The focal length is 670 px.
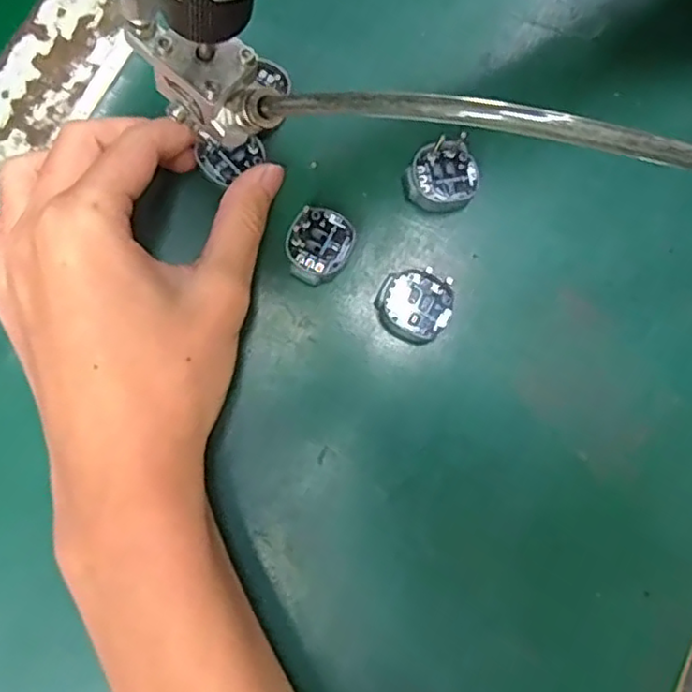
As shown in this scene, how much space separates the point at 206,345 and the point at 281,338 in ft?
0.153

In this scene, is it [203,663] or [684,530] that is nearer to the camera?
[203,663]

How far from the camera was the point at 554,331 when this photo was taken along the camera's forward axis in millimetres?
267

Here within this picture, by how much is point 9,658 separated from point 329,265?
7.02 inches

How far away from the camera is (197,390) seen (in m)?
0.215

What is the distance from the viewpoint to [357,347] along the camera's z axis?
264 mm

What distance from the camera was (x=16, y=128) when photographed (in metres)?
0.260

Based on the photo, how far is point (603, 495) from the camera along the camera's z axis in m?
0.262

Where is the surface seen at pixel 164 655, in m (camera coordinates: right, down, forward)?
(-0.052, 0.085, 0.202)

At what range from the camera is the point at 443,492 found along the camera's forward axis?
0.853 ft

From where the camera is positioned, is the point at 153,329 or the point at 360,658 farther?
the point at 360,658

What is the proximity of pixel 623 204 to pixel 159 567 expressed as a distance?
0.218 metres

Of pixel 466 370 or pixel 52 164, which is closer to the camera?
pixel 52 164

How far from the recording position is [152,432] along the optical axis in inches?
8.16

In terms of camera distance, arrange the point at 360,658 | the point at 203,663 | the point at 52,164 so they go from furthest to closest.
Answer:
the point at 360,658, the point at 52,164, the point at 203,663

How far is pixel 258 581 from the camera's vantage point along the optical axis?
0.254m

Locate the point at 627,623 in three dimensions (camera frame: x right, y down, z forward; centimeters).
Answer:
(9.9, 9.5, 25.9)

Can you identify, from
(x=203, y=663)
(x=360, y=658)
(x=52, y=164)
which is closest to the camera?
(x=203, y=663)

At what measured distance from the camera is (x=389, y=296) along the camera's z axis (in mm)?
257

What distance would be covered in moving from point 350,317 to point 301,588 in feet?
0.324

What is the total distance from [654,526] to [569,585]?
38 millimetres

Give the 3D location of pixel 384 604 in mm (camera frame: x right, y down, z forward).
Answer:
(13, 90, 257)

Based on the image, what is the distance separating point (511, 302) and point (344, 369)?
0.071 m
